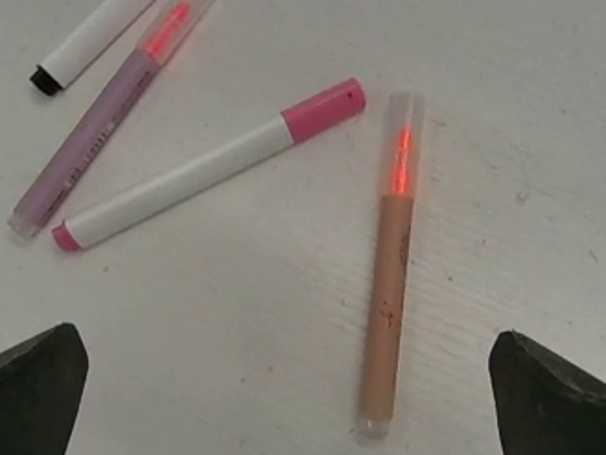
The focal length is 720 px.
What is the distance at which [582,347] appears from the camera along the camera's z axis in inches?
9.40

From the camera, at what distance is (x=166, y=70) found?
281 millimetres

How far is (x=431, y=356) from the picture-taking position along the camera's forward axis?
0.243 metres

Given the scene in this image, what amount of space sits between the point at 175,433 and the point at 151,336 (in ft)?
0.115

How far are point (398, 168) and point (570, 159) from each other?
0.203 ft

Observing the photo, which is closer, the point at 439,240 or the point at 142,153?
the point at 439,240

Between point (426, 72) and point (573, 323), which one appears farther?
point (426, 72)

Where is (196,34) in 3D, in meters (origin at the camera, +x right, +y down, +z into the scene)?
(-0.041, -0.074, 0.284)

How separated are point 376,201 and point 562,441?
15.8 cm

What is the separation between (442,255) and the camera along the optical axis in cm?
25.2

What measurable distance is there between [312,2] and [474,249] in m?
0.114

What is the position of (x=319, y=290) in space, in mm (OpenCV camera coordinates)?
(6, 22, 253)

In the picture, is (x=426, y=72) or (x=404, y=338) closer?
(x=404, y=338)

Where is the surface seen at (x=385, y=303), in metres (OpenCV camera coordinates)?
(0.028, 0.025, 0.240)

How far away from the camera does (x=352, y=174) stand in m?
0.263

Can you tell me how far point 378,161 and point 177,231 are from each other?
77 mm

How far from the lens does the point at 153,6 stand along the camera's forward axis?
0.290 metres

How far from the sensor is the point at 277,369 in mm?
247

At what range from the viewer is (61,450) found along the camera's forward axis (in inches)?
5.51

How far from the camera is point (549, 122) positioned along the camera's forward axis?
0.854ft

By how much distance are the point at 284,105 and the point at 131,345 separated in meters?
0.104
